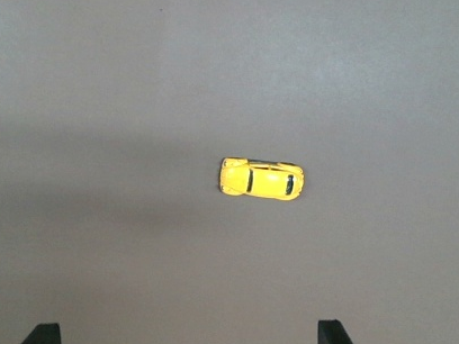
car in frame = yes
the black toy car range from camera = no black toy car in view
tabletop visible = yes
